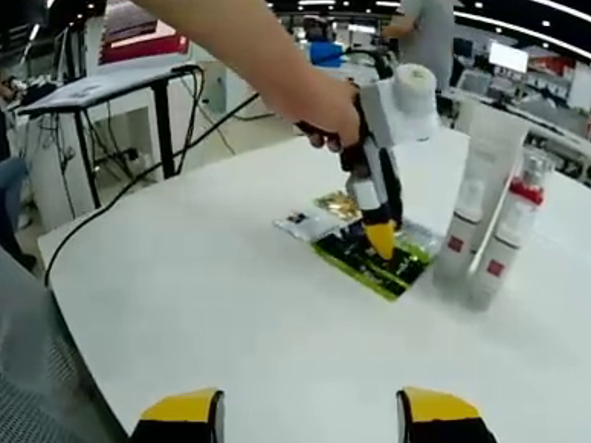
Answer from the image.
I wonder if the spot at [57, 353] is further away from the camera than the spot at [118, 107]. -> Nope.
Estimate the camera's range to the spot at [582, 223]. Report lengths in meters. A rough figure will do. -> 0.50 m.
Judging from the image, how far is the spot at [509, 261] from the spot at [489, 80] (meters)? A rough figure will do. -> 3.83 m.
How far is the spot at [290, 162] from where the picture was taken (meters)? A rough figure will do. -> 0.60 m.
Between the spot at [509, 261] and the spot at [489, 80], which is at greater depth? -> The spot at [489, 80].
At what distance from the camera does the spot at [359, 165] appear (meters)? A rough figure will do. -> 0.31 m.
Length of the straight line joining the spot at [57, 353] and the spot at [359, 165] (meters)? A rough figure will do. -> 0.35 m.
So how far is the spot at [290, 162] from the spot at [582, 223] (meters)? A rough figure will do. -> 0.65 m.
